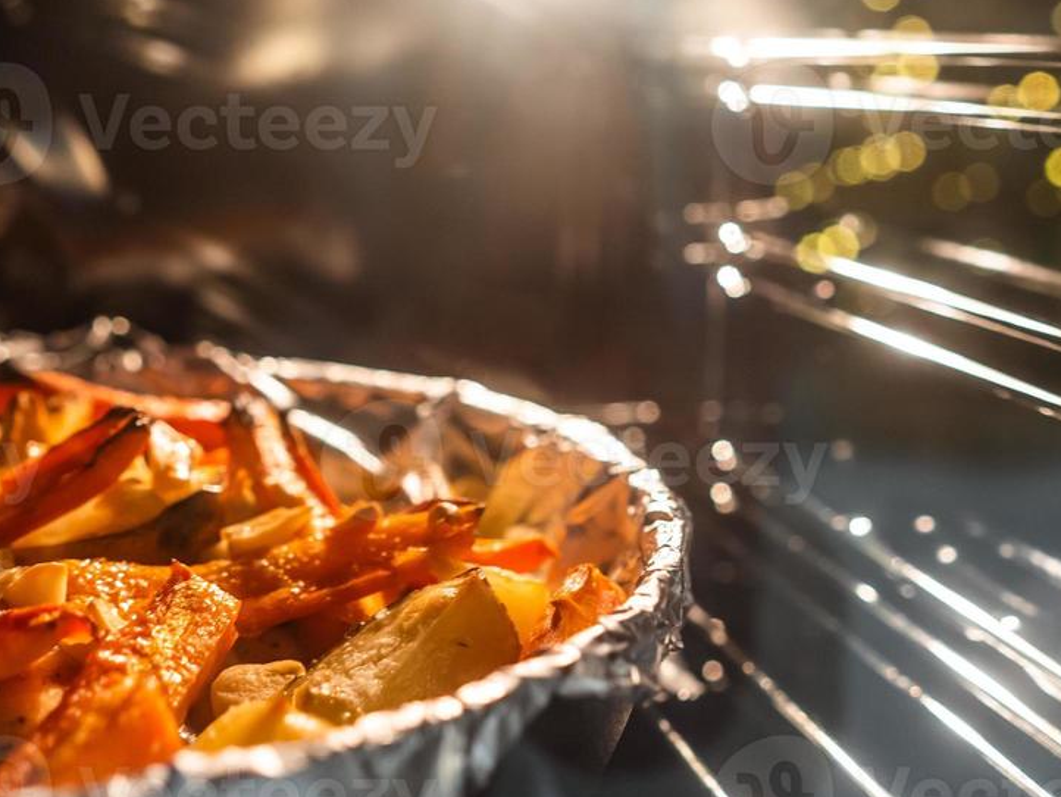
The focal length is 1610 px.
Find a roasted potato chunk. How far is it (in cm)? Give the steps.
Position in the image: (413, 652)
Endpoints: (296, 703), (503, 610)
Span in pixels = sqrt((503 - 296)**2 + (703 - 610)**2) = 227 px
True span ~ 4.6 cm
Distance = focal length * true span / span in pixels = 1610 * 4.6 / 227 = 32.6 cm
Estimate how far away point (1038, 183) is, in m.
0.576
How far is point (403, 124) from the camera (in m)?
0.617
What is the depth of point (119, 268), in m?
0.590
